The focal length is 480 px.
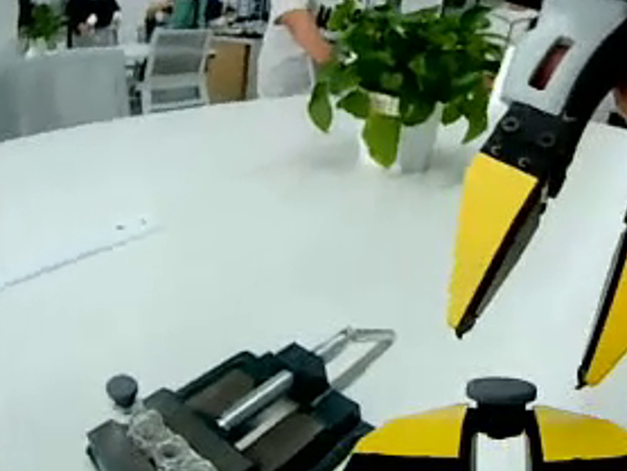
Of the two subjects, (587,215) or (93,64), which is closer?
(587,215)

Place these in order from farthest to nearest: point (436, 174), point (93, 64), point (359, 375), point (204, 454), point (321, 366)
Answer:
1. point (93, 64)
2. point (436, 174)
3. point (359, 375)
4. point (321, 366)
5. point (204, 454)

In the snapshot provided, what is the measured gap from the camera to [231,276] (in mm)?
484

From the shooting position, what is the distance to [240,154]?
901 mm

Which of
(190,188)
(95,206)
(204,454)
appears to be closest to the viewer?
(204,454)

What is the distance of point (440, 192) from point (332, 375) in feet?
1.541

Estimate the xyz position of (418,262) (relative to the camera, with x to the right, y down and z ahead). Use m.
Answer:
(0.114, 0.030, 0.513)

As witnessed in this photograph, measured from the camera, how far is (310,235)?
1.889ft

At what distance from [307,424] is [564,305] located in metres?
0.299

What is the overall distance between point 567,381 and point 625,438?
0.289 m

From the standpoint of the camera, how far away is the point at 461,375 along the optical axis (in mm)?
340

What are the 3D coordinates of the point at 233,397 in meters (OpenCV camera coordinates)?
(-0.055, 0.098, 0.283)

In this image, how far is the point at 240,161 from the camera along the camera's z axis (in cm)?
85.6

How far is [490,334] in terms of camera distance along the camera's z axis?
38.8 centimetres

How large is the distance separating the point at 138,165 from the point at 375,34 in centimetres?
46.0

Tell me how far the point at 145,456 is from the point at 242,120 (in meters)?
1.028

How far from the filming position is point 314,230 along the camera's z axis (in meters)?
0.592

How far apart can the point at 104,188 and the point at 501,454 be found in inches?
25.50

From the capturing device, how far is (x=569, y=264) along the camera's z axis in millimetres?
504

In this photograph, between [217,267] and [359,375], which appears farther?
[217,267]

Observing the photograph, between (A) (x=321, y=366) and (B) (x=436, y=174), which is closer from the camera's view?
(A) (x=321, y=366)

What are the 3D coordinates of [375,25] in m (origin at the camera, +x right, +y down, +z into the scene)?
(0.085, -0.340, 0.726)

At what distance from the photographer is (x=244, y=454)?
0.241 meters
